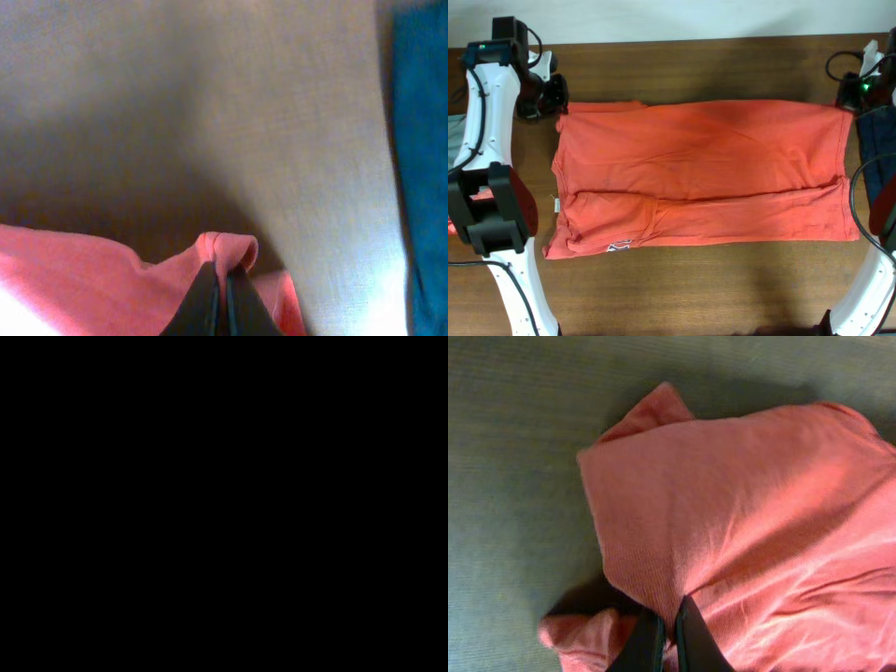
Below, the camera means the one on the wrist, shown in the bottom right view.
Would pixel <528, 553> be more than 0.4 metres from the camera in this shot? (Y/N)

N

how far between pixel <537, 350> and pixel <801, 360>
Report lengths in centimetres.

16.6 centimetres

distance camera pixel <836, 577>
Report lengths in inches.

9.7 inches

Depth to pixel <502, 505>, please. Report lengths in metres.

0.176 metres

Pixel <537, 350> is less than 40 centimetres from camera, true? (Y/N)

Y

